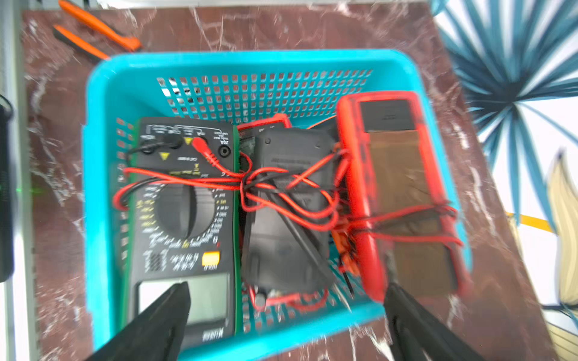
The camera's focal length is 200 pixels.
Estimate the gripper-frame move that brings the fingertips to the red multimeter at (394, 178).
Travel 10.0 cm right, 0.4 cm up and 10.5 cm forward.

